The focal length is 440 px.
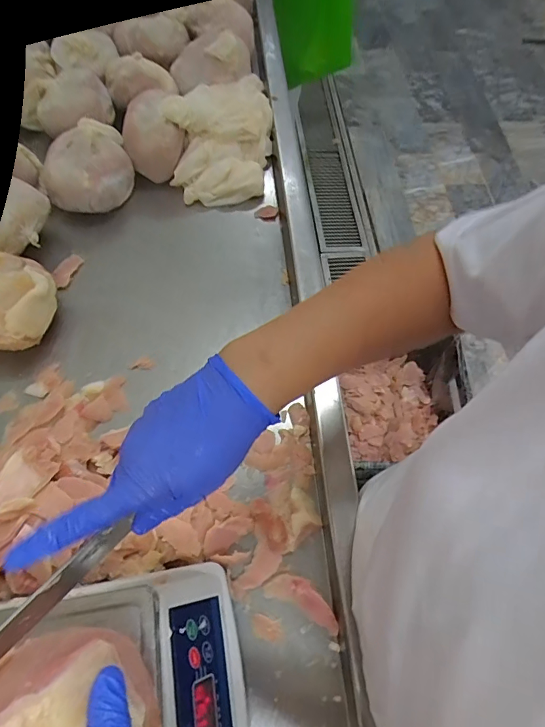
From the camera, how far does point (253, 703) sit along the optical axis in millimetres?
455

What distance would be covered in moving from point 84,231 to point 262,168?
0.319 metres

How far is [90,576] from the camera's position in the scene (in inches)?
18.19

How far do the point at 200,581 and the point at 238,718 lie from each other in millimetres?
125

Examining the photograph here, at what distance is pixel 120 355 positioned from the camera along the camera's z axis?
2.058 ft

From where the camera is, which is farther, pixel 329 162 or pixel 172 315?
pixel 329 162

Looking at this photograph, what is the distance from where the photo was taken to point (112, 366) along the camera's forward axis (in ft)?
2.026

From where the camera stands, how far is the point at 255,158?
0.767m

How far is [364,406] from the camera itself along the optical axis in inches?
40.38

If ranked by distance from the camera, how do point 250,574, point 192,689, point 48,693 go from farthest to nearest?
point 250,574 > point 192,689 > point 48,693

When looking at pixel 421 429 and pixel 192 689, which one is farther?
pixel 421 429

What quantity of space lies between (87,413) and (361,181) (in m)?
1.846

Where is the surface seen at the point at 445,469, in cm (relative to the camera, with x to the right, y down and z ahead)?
(9.8, 6.1, 24.9)

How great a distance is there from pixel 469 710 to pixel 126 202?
2.575 ft

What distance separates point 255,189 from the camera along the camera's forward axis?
73.4cm

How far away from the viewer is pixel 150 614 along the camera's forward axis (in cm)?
35.6

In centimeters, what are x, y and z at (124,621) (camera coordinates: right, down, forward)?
(-12.0, 21.0, 35.5)

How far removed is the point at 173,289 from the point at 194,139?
25.6 cm

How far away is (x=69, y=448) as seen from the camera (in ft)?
1.766

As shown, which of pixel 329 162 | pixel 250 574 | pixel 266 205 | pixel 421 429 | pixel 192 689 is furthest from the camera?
pixel 329 162

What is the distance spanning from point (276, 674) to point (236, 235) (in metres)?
0.598

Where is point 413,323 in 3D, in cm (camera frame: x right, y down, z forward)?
(10.6, -3.0, 32.9)
